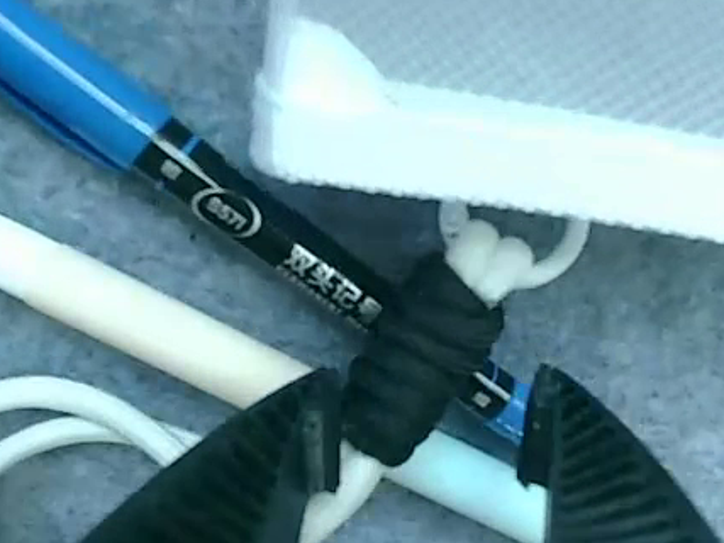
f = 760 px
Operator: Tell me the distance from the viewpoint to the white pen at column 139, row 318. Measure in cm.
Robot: 13.3cm.
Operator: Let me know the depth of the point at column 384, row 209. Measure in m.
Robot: 0.133m.
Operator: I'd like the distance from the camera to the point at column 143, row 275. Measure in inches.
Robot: 5.4in.
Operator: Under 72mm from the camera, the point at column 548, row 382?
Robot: No.
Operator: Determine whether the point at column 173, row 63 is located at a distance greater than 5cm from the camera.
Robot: Yes.
